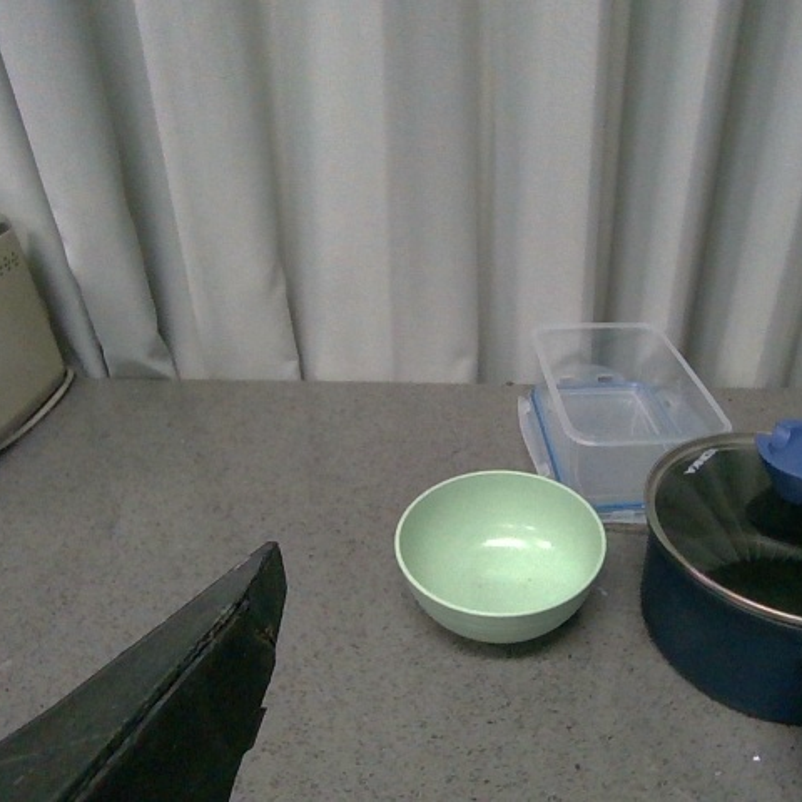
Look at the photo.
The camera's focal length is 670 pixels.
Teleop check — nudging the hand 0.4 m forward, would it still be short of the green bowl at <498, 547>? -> no
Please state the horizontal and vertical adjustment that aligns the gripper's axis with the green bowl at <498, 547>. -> left by 0.003 m and down by 0.255 m
